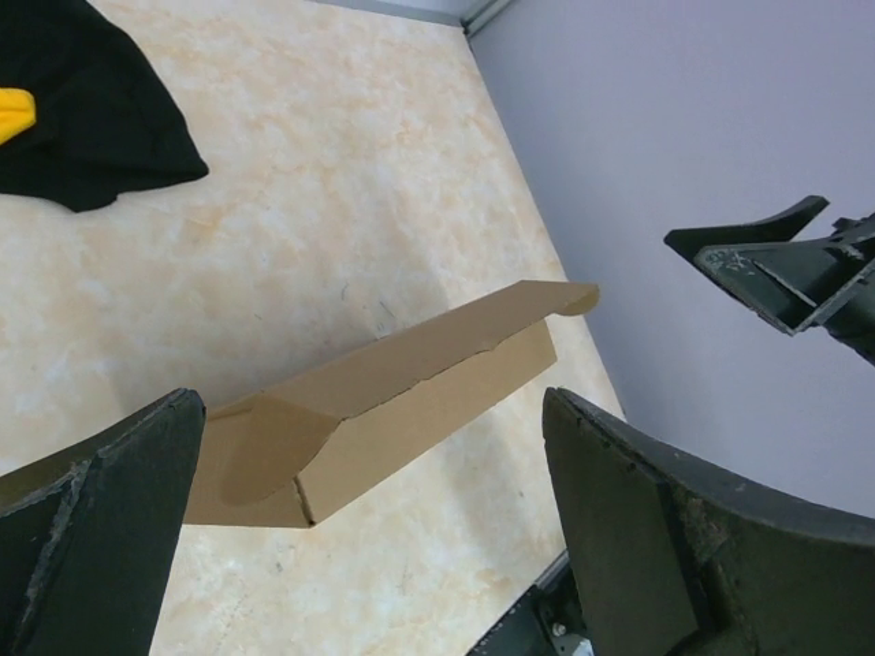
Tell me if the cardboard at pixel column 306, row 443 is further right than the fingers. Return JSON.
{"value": false}

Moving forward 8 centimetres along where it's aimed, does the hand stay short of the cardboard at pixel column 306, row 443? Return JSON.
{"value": false}

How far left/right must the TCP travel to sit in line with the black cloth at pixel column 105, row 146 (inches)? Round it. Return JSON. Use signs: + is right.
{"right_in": -8}

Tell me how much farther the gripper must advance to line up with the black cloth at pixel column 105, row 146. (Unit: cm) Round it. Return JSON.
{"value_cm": 32}

